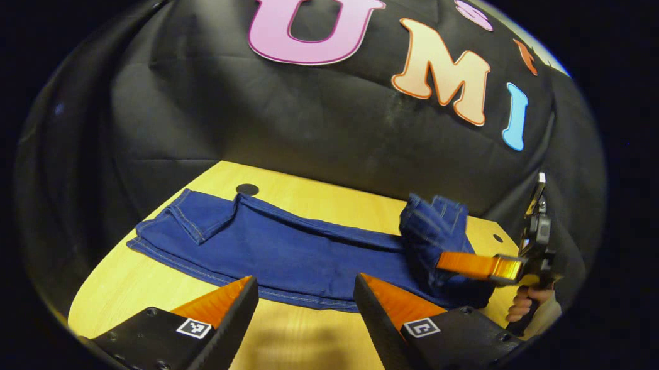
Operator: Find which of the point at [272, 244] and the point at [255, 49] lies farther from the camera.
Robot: the point at [255, 49]
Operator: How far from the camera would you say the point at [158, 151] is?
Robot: approx. 43.4 cm
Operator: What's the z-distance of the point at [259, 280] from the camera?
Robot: approx. 22.7 cm
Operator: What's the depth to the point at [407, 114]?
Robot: approx. 45.6 cm
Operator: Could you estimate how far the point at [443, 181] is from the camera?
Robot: approx. 54.7 cm
